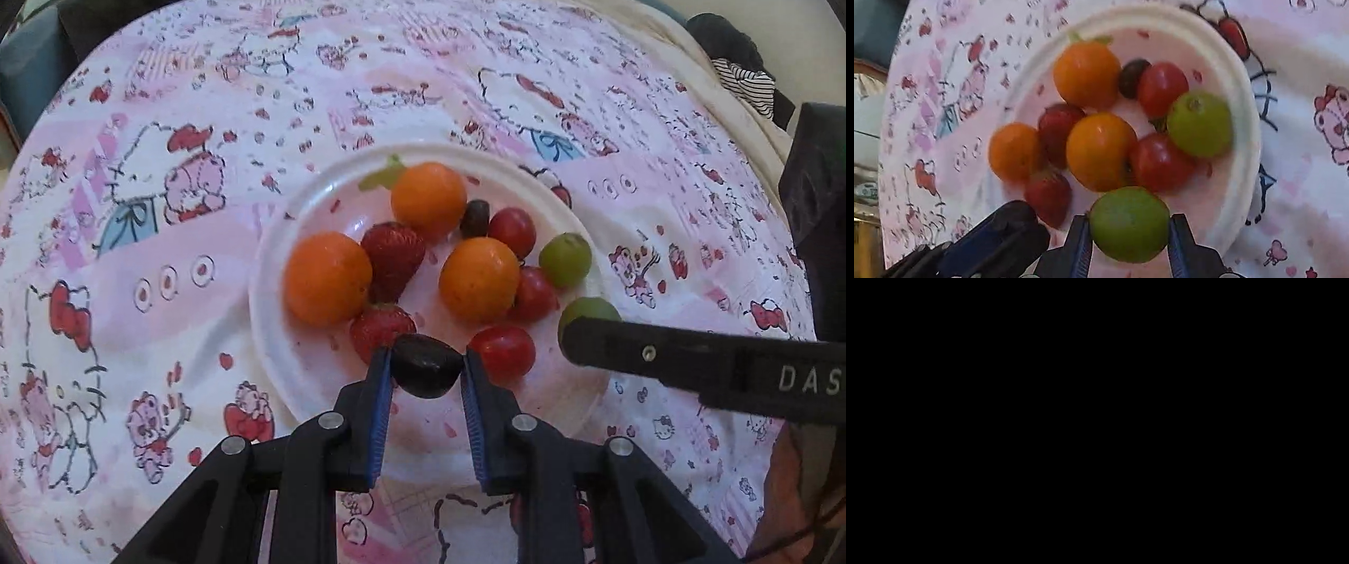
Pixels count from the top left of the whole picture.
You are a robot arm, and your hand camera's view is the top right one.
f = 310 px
the green lime at (1129,224) depth (from camera) (cm)	11.2
estimated width of the green lime at (1129,224) (cm)	3.0
